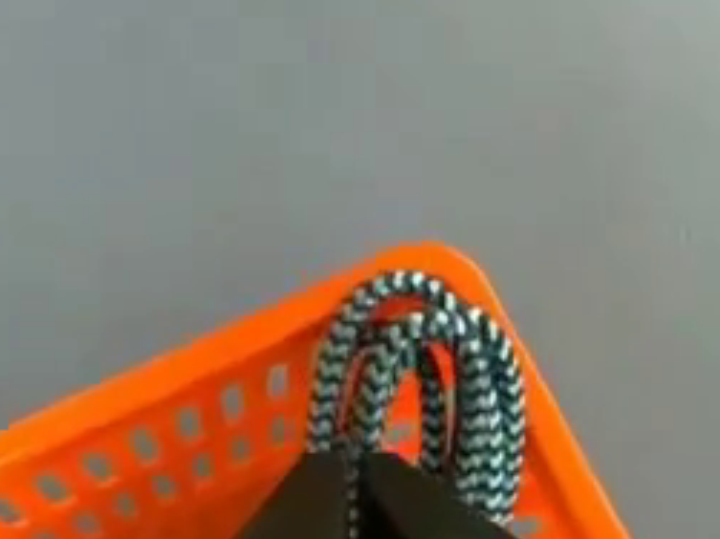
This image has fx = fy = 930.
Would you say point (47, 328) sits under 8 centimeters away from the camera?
No.

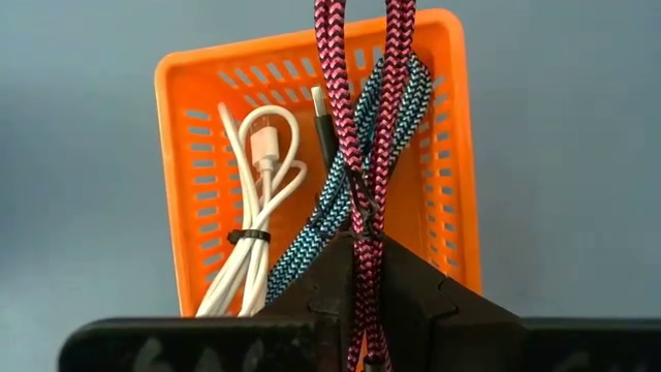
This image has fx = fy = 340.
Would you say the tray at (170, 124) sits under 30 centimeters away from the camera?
Yes.

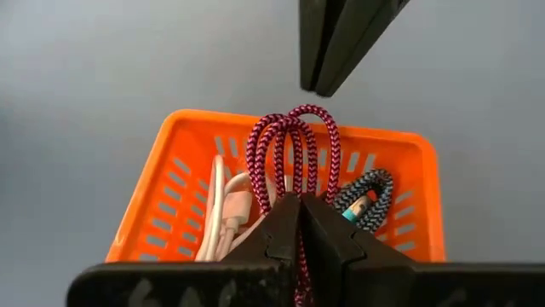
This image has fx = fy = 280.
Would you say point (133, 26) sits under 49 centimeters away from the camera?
Yes.

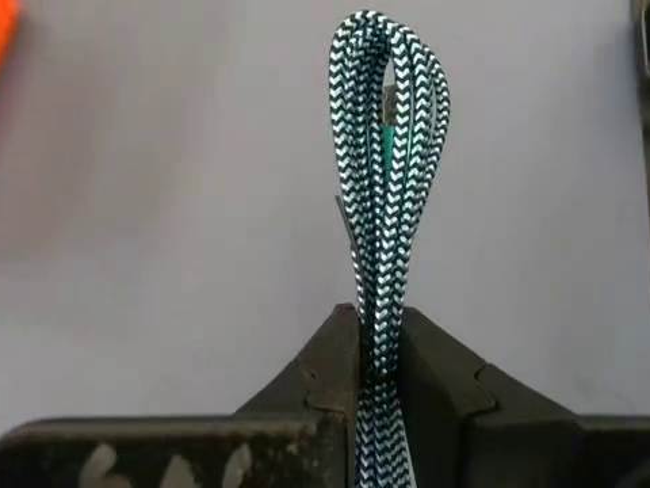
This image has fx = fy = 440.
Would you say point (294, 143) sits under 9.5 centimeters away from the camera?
No.

